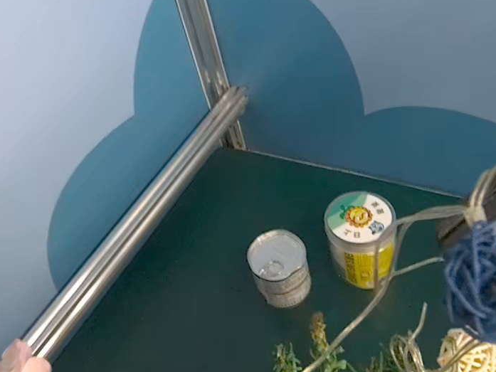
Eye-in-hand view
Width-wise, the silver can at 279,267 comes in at 6.8 cm.
